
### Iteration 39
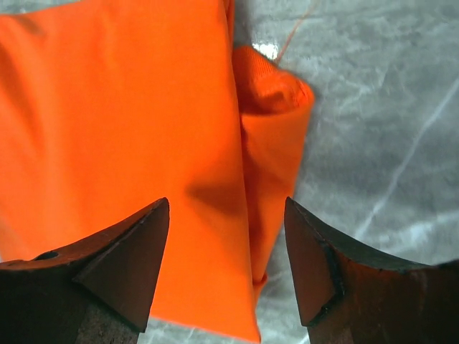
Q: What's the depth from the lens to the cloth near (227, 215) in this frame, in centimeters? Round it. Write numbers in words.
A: Sixteen centimetres.
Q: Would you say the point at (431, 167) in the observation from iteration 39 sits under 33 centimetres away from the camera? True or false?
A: True.
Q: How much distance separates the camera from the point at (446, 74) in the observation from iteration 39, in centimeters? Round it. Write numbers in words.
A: Thirteen centimetres.

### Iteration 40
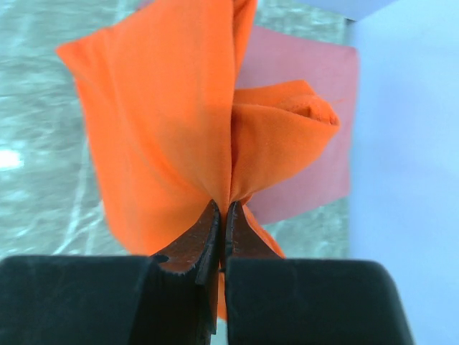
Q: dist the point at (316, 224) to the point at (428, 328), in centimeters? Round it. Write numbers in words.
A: Twenty-one centimetres.
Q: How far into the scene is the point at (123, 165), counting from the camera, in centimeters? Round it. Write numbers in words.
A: Twenty-four centimetres.
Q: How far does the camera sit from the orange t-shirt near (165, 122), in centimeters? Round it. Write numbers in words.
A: Sixteen centimetres.
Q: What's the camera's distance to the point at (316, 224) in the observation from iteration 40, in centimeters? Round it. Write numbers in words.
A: Forty-four centimetres.
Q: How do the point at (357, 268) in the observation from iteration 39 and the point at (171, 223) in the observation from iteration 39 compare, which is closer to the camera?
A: The point at (357, 268) in the observation from iteration 39.
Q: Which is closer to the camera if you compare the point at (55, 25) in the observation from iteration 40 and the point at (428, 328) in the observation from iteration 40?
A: The point at (55, 25) in the observation from iteration 40.
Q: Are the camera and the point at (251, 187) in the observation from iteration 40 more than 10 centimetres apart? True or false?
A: True.
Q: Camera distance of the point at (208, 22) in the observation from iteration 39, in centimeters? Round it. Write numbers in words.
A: Thirteen centimetres.
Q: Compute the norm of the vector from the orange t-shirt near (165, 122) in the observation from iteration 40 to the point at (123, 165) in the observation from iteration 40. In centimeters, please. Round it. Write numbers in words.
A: Nine centimetres.
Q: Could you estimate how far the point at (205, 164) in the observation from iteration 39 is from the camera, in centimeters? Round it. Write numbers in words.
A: Sixteen centimetres.
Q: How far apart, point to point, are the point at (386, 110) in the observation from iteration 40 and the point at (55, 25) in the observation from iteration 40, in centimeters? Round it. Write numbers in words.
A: Forty-four centimetres.
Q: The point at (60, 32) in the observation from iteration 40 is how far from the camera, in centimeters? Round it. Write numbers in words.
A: Twenty-seven centimetres.
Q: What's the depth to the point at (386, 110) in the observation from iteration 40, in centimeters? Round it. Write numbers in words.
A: Forty-three centimetres.
